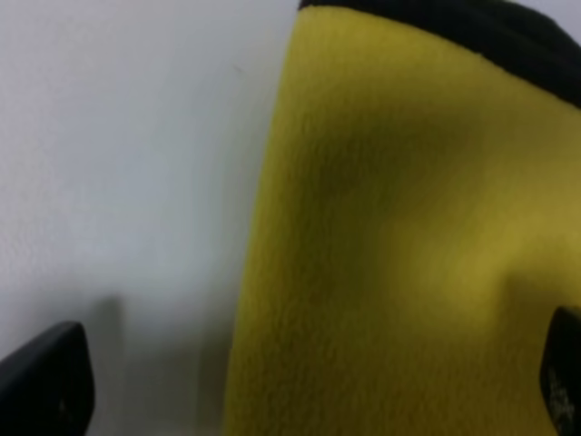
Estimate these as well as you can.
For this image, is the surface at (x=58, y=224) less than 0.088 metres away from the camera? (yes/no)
No
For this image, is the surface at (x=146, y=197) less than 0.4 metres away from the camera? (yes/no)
Yes
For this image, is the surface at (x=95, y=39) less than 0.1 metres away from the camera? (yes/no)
No
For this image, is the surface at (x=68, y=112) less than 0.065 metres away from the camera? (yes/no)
No
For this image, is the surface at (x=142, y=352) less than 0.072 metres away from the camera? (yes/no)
No
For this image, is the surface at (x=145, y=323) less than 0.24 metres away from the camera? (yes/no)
Yes
